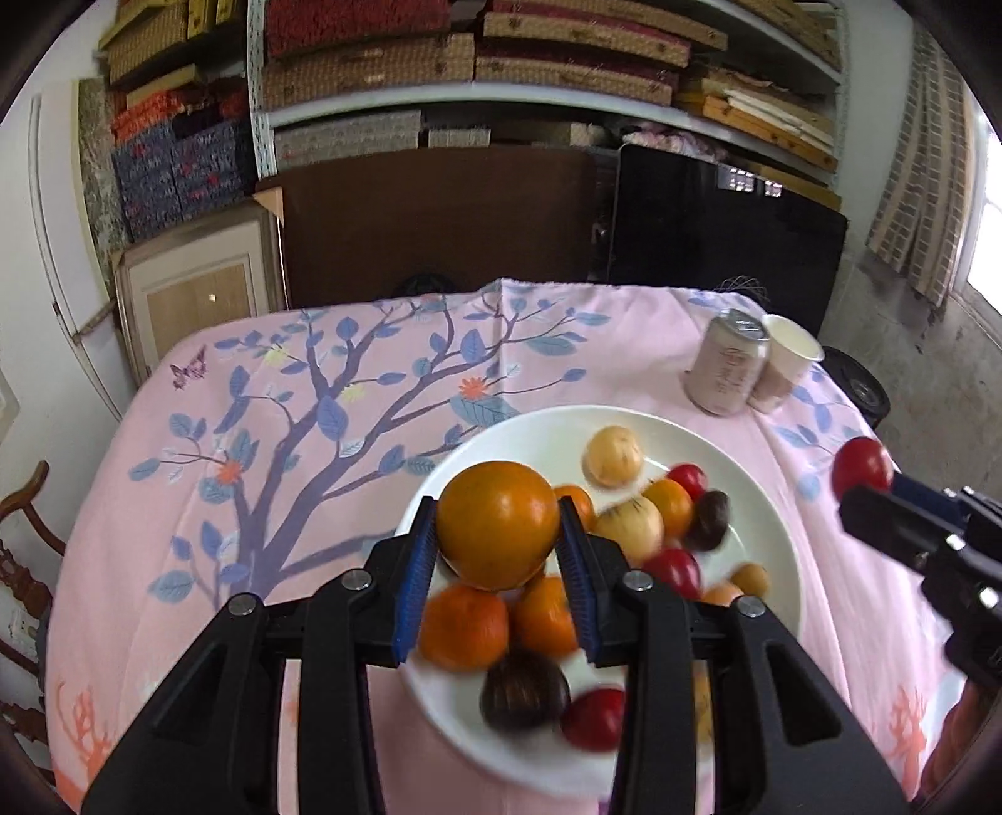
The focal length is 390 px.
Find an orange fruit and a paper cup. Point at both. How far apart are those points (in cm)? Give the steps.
Orange fruit: at (499, 513), depth ≈ 10.0 cm
Paper cup: at (795, 349), depth ≈ 28.6 cm
Difference in the image plane ≈ 30.3 cm
Depth difference = 28.6 - 10.0 = 18.6 cm
Total distance = √(difference in the image plane² + depth difference²) = √(30.3² + 18.6²) = 35.6 cm
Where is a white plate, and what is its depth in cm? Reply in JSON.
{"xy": [544, 439], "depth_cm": 27.1}
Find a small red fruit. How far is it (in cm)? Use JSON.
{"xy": [593, 720], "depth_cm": 12.6}
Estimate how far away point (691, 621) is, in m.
0.067
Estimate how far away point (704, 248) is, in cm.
90.6
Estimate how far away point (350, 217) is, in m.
0.845
